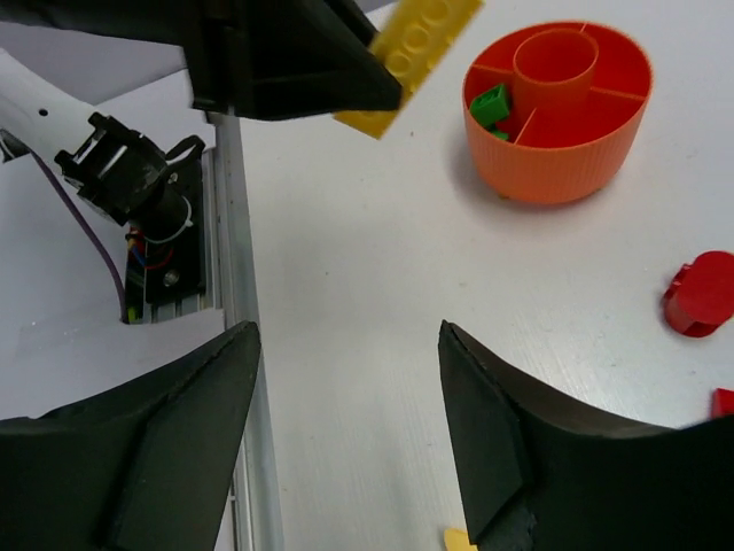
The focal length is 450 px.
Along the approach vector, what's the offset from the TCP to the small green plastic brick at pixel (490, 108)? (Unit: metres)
0.283
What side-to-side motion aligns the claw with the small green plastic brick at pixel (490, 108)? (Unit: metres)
0.112 to the right
